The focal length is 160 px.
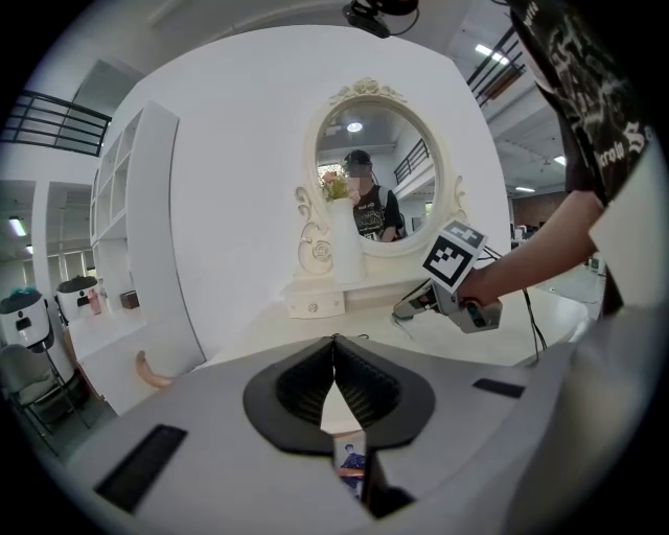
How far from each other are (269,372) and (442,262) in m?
0.220

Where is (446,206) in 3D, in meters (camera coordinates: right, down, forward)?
(0.411, -0.210, 0.482)

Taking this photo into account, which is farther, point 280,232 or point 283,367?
point 280,232

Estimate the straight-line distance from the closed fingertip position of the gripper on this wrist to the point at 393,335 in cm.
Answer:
25.9

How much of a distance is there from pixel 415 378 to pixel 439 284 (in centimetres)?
18.0

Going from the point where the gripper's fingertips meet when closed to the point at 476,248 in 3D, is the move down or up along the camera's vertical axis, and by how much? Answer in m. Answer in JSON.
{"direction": "up", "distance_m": 0.073}

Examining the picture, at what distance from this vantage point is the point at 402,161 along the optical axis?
50.9cm

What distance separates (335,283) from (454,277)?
32.5 cm

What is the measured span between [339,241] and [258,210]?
13.74 inches

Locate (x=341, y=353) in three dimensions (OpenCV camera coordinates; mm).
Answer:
(5, 57, 92)

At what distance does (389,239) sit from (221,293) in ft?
2.447

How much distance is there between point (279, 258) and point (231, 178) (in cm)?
40.2

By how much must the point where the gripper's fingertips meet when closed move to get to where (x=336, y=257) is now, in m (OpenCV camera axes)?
(-0.001, -0.072, 0.338)

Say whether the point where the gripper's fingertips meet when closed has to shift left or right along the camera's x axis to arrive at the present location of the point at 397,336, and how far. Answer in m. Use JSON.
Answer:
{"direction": "right", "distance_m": 0.129}

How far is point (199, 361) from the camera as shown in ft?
2.171

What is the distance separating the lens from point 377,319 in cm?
39.2

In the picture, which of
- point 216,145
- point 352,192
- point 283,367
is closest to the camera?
point 283,367

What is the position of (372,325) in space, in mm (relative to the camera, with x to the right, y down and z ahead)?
(97, 152, 367)

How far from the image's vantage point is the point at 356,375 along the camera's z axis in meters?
0.078

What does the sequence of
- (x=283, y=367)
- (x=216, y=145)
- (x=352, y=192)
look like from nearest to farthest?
1. (x=283, y=367)
2. (x=352, y=192)
3. (x=216, y=145)

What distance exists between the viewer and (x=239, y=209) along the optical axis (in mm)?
555

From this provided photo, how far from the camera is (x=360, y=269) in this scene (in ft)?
1.467

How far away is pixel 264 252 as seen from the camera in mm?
571

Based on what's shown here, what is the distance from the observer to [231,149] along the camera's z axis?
0.516m

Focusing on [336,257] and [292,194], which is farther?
[292,194]

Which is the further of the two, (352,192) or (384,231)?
(384,231)

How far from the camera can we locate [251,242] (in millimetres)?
571
